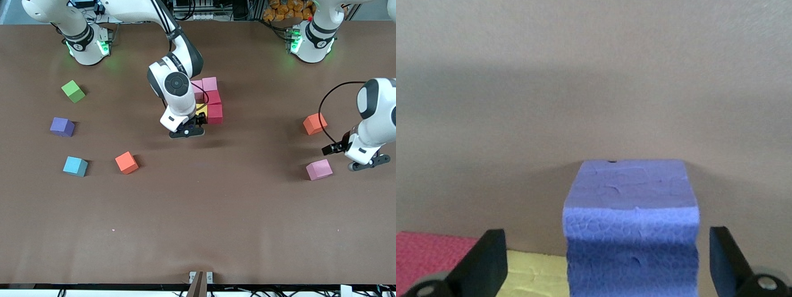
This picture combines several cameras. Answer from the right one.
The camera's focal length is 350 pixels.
Along the gripper's own axes, the yellow cube at [532, 294] is offset from the fingertips by 4.2 centimeters left, 4.2 centimeters down and 1.5 centimeters forward.
Relative to the end effector, the blue-violet cube at [631, 234] falls on the right.
The horizontal and vertical correction to target the red cube at [410, 260] is 11.9 centimeters left and 3.6 centimeters down.
To be level with the red cube at [410, 260], the gripper must still advance 3.6 centimeters.
